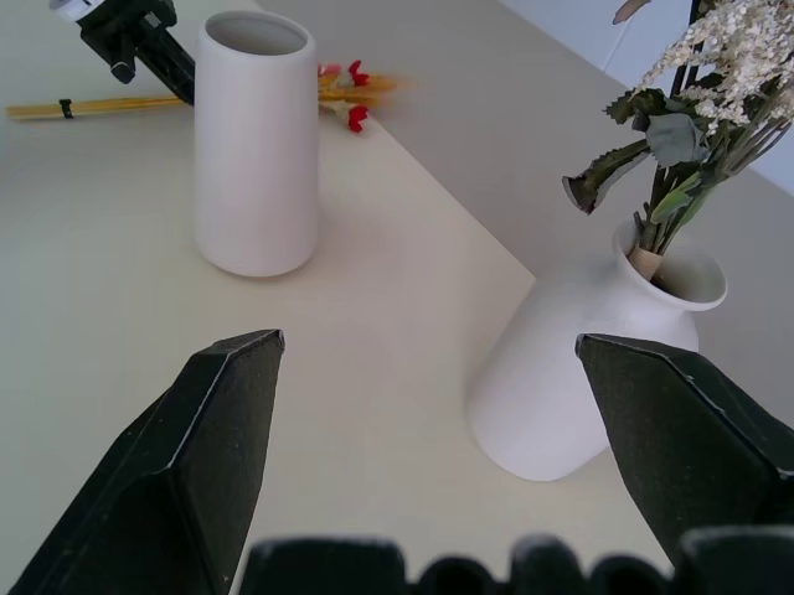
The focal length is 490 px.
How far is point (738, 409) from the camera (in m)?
0.065
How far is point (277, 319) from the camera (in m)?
0.303
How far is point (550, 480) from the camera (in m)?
0.272
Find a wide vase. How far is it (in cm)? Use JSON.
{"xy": [254, 138], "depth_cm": 24.8}
